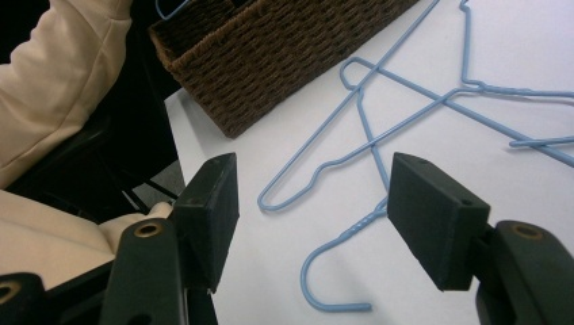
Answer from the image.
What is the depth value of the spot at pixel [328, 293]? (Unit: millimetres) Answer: Estimated at 214 mm.
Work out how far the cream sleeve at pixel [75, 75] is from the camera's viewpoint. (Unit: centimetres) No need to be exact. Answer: Close to 42 cm.
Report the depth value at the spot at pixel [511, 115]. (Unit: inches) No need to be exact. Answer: Somewhere near 9 in.
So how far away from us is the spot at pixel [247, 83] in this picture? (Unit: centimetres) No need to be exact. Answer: Estimated at 36 cm.
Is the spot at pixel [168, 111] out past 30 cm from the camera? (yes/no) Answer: yes
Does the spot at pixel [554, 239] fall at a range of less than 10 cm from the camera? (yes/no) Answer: yes
